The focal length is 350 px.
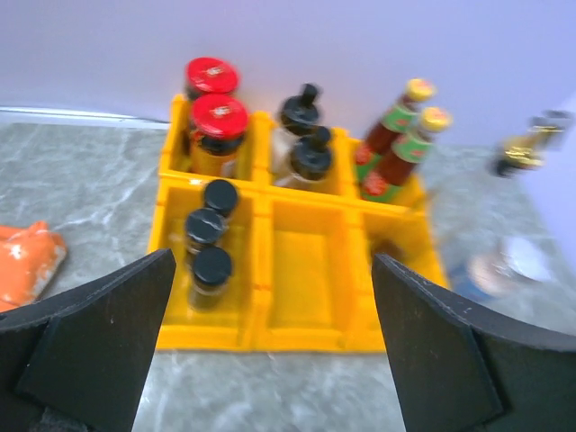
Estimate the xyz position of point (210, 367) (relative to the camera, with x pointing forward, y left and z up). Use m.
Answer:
(0.393, 0.086, -0.167)

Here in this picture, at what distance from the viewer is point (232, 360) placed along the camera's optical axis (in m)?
0.40

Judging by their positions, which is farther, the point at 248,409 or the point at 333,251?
the point at 333,251

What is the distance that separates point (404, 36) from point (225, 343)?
0.47m

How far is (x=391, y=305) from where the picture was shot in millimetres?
123

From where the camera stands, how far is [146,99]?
0.51 metres

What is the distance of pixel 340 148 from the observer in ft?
1.68

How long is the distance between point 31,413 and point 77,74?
50.0cm

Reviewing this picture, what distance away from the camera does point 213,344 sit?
37.3 centimetres

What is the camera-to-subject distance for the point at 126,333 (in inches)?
4.18

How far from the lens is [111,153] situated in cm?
48.9

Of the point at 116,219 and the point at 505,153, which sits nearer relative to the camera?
the point at 505,153

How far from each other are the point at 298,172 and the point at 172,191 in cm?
15.3

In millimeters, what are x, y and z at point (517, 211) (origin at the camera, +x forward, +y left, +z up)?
(692, -457, 13)

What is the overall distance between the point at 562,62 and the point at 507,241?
1.275 feet

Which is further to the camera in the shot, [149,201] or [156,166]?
[156,166]

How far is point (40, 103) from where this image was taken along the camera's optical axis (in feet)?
1.59

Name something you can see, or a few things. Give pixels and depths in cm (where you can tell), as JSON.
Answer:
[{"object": "yellow plastic compartment tray", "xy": [261, 270], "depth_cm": 38.2}, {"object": "red-capped glass jars", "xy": [216, 121]}]
